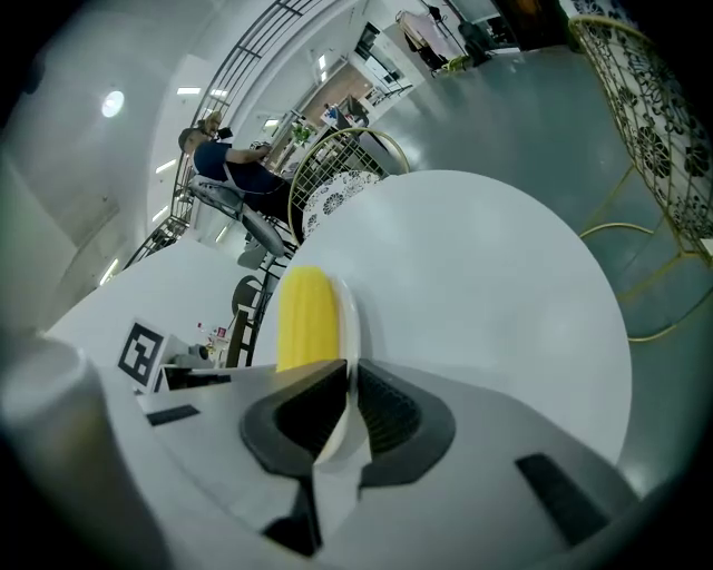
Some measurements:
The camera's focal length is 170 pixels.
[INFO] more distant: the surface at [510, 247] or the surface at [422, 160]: the surface at [422, 160]
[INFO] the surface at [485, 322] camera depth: 0.079 m
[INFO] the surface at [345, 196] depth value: 0.642 m
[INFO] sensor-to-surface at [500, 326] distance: 0.072 m
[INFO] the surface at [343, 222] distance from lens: 0.247 m
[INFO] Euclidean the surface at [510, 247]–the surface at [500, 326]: 0.047 m
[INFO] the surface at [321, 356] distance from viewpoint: 0.122 m
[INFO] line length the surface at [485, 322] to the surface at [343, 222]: 0.222 m
